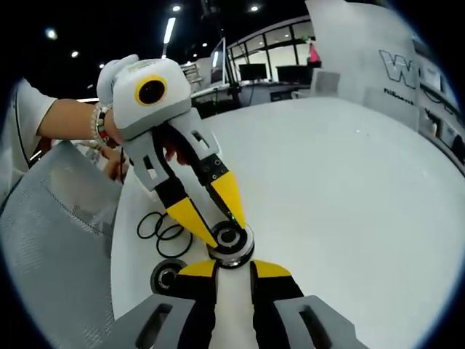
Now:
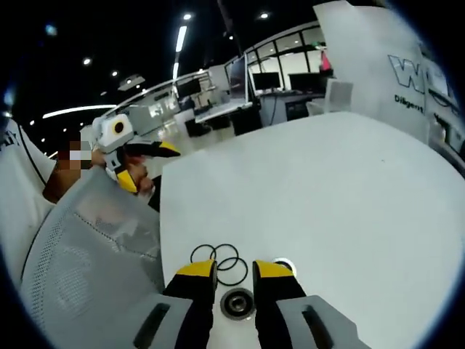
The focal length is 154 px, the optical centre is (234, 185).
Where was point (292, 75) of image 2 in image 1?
[280, 68]
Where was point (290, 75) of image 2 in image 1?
[278, 68]
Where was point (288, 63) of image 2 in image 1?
[277, 56]
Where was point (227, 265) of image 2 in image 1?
[171, 233]
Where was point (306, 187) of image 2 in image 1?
[276, 153]
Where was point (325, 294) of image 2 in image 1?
[296, 277]
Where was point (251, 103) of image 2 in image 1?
[228, 85]
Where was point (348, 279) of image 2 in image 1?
[331, 258]
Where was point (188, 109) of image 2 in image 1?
hidden
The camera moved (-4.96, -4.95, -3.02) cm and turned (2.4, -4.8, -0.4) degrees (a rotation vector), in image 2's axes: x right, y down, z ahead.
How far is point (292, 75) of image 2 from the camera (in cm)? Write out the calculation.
Same point in image 1: (280, 68)
Lens distortion: too large to triangulate
Estimated depth ~ 258.3 cm
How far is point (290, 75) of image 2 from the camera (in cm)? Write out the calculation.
Same point in image 1: (278, 68)
Lens distortion: too large to triangulate
Estimated depth ~ 262.9 cm
